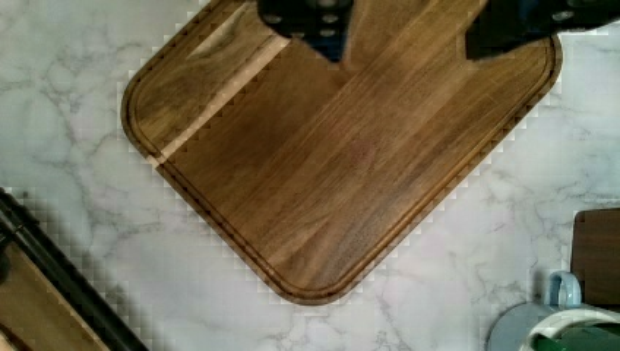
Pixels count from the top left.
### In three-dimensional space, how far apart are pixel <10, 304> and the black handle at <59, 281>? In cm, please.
4.3

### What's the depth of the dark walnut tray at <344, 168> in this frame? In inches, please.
17.8

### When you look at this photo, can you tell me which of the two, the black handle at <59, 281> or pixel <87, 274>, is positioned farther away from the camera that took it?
pixel <87, 274>

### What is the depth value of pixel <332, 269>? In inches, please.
17.4

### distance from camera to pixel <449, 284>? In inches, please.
17.8

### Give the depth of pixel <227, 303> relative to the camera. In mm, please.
453

